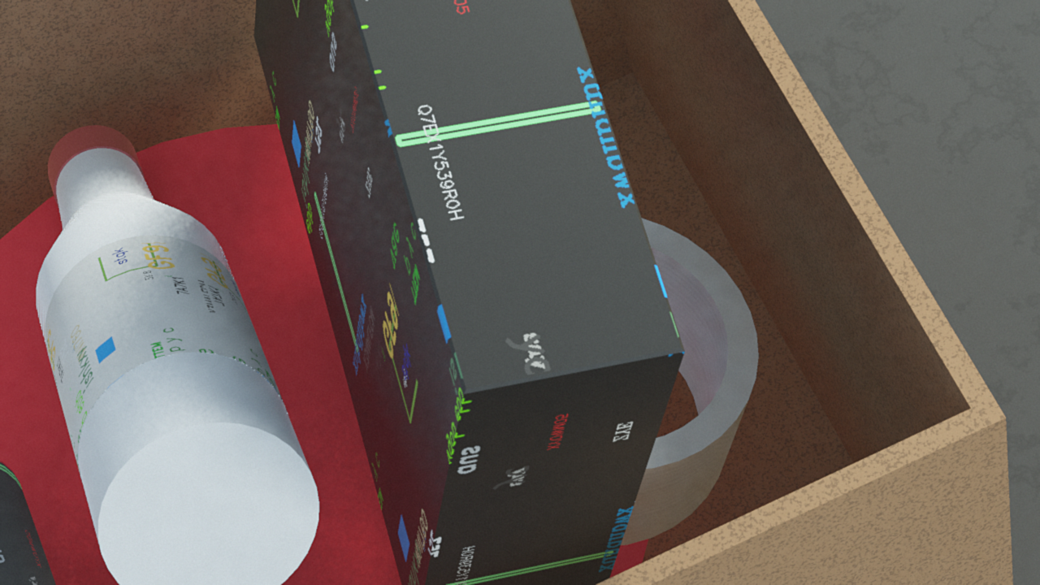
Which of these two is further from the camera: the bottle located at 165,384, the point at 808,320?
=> the point at 808,320
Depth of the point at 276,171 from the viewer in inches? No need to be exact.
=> 41 inches
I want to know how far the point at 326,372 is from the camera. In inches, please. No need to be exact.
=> 41 inches
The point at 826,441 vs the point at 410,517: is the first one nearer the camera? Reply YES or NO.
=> NO
